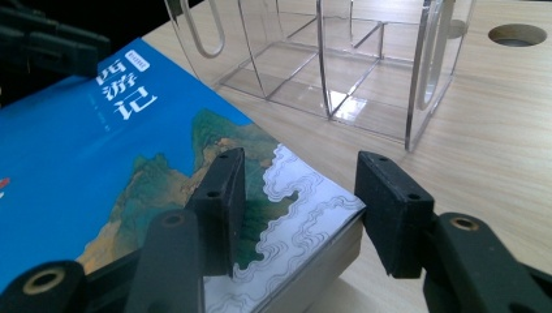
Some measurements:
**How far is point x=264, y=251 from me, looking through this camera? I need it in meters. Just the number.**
0.085

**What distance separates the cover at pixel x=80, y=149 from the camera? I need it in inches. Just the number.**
6.5

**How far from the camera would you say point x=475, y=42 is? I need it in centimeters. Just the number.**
30.8

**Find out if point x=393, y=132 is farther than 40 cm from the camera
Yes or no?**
No

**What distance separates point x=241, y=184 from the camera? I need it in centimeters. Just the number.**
9.0

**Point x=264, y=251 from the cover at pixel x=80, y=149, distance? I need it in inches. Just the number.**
5.5

